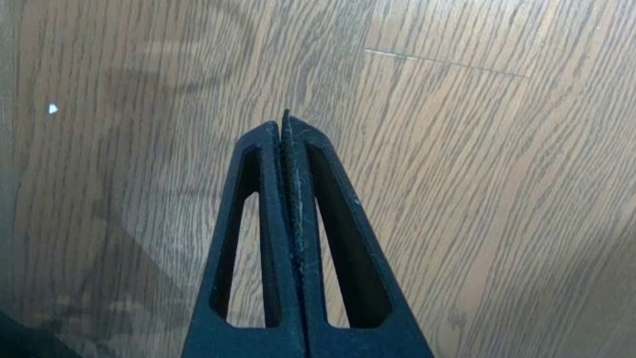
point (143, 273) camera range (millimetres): 502
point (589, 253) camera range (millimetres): 539
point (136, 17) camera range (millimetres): 404
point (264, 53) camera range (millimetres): 428
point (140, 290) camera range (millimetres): 509
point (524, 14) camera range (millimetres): 440
